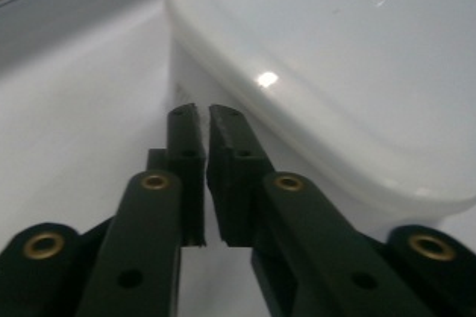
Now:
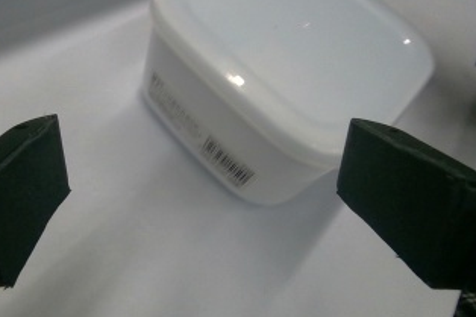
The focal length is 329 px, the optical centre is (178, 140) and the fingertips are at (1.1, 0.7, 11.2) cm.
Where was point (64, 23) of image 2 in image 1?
[77, 27]
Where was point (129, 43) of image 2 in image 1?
[150, 43]
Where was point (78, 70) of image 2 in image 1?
[94, 81]
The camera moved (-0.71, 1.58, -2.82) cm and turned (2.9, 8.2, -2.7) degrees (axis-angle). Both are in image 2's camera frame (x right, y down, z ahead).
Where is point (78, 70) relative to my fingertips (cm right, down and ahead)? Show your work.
Match in image 1: (94, 81)
Lens distortion: small
Corrected for the turn = (94, 81) rotated by (-2.9, -8.2, 2.7) degrees = (45, 90)
Parallax in x = 45 - 78 = -33 px
Pixels from centre = 45 - 178 = -133 px
Depth = (focal length * move right - pixels from centre * move ahead) / parallax = (329 * (-0.71) - (-133) * (-2.82)) / (-33) = (-233.59 - 375.06) / (-33) = -608.65 / (-33) = 18.4 cm
Right of the camera = (x - centre x) * depth / focal length = (78 - 178) * 18.4 / 329 = -5.6 cm
Down from the camera = (y - centre y) * depth / focal length = (70 - 140) * 18.4 / 329 = -3.9 cm
Offset = (right, down, depth) - fingertips = (-5.6, -3.9, 18.4) - (1.1, 0.7, 11.2) = (-6.7, -4.6, 7.2) cm
Is that point where the fingertips would close? no
